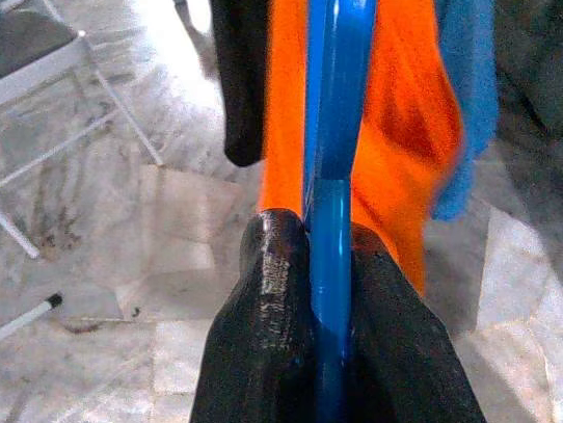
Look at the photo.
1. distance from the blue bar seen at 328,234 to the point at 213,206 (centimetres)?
~104.3 centimetres
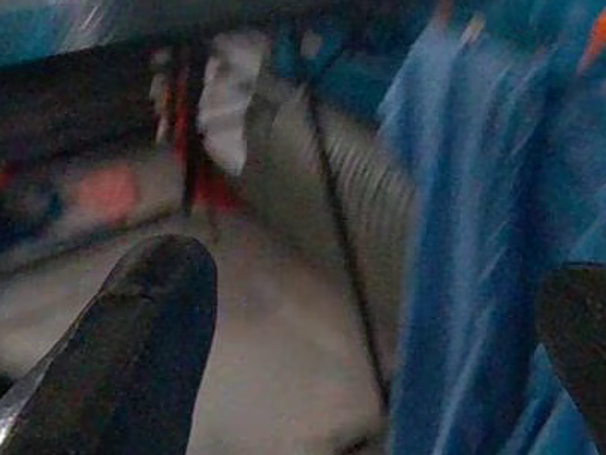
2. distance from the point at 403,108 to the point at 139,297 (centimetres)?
~34.4 centimetres
